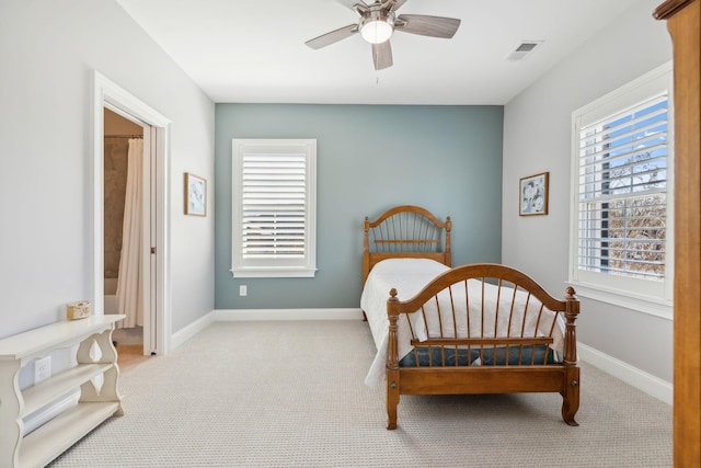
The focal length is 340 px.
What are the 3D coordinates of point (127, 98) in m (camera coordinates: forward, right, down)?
(2.52, -1.65, -1.00)

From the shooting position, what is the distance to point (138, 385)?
8.26 feet

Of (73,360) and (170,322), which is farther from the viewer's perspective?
(170,322)

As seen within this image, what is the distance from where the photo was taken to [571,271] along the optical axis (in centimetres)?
312

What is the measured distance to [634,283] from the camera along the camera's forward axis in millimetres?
2449

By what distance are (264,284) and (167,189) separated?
170 cm

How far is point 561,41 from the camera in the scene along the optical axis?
2889 mm

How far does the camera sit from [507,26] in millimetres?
2684

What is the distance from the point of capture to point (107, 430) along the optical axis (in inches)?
77.0

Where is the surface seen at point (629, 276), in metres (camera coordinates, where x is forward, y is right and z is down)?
(2.50, 2.04, 0.31)

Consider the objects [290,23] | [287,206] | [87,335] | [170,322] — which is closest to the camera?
[87,335]

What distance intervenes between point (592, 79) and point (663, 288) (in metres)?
1.78

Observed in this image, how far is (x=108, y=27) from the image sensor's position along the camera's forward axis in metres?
2.36

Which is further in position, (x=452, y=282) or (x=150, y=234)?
(x=150, y=234)

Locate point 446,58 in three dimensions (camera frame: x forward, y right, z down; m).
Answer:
(3.18, 0.89, -1.63)

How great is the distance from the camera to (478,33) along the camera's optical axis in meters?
2.77

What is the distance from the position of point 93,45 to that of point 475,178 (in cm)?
400

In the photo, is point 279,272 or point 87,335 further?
point 279,272

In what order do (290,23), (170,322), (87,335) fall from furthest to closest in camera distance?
(170,322) > (290,23) > (87,335)

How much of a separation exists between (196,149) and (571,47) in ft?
12.4

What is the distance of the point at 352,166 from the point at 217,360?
267 centimetres

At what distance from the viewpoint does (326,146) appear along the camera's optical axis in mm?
4320

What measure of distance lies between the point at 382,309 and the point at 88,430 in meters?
1.89
